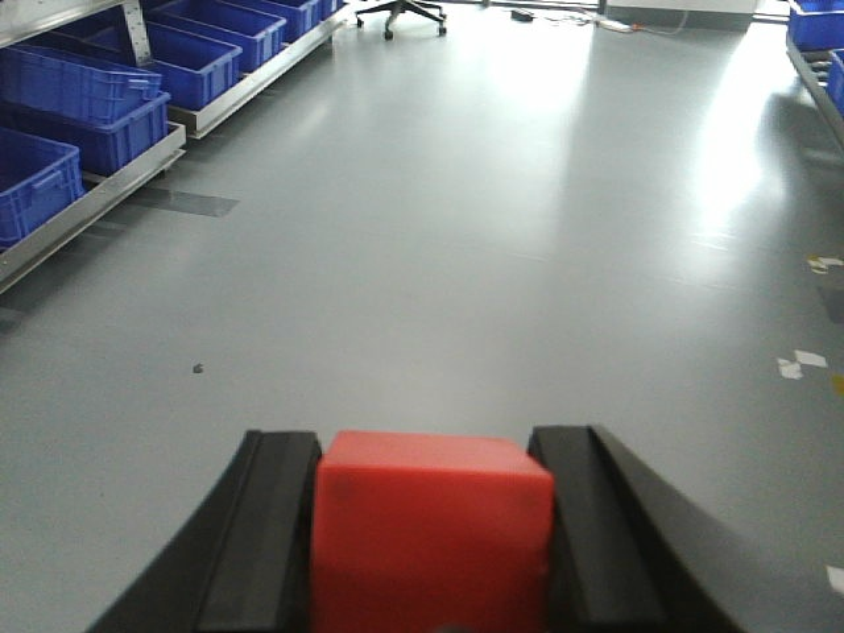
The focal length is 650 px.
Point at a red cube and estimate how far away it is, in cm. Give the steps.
Position in the image: (431, 524)
Edges: (312, 531), (548, 540)
Span in pixels = √((548 − 312)² + (540 − 531)²) = 236 px
True span ≈ 3.5 cm
Depth = focal length × true span ÷ span in pixels = 650 × 3.5 ÷ 236 = 9.6 cm
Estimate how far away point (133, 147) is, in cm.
203.6
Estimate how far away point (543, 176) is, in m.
2.42
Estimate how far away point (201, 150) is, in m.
2.60
